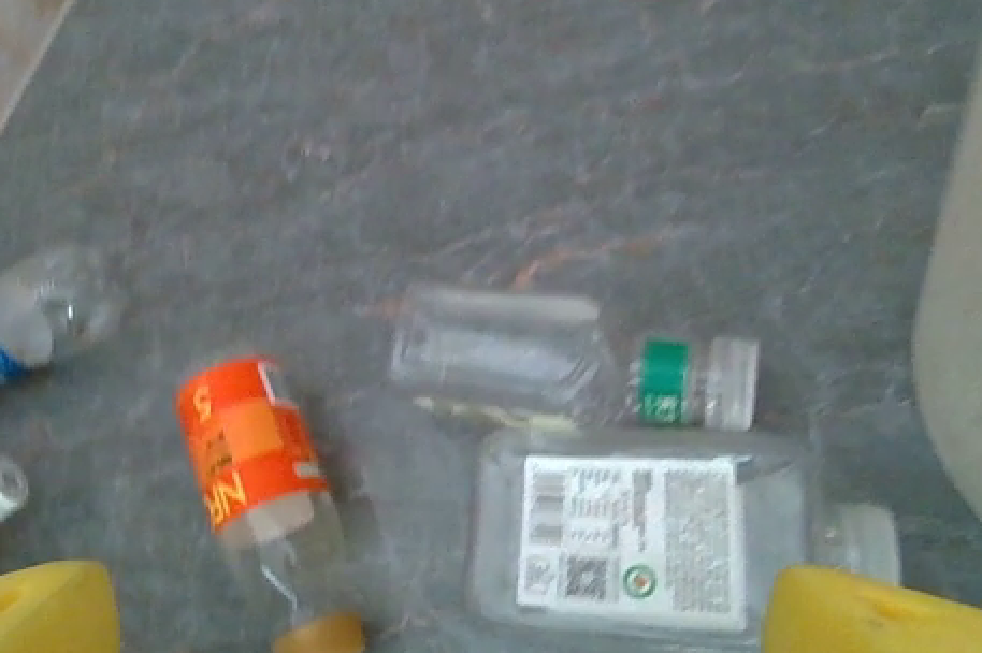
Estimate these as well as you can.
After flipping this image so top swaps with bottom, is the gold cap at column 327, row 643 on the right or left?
Left

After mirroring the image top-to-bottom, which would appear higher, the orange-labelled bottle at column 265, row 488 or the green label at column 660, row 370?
The orange-labelled bottle

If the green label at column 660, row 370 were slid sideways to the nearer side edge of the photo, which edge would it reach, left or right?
Right

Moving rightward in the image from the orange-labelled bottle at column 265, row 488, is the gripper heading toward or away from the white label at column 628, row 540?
Toward

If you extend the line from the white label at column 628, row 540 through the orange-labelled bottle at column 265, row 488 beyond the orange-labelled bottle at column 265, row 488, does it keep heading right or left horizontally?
Left

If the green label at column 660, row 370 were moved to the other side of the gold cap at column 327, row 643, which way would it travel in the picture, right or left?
Left

